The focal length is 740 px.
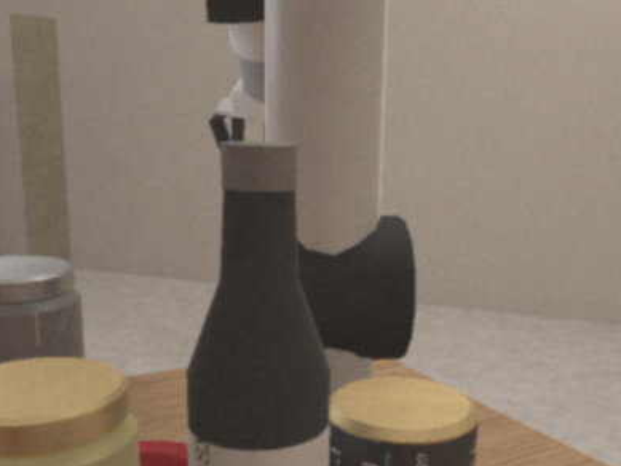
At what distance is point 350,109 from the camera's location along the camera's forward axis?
0.42 m

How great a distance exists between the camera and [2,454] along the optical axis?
25.2 centimetres

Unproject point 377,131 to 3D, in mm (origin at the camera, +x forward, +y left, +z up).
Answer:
(441, -40, 59)

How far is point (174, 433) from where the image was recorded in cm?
56.3

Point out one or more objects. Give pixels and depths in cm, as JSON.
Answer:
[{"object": "bottle", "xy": [264, 390], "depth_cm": 28.0}]

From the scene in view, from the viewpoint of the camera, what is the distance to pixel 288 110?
1.407 feet

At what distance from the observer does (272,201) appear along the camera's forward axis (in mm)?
284

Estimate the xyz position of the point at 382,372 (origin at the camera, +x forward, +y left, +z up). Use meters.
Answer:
(0.701, -0.070, -0.135)

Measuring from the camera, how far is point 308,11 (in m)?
0.42

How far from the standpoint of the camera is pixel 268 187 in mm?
282

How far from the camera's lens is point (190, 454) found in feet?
0.99
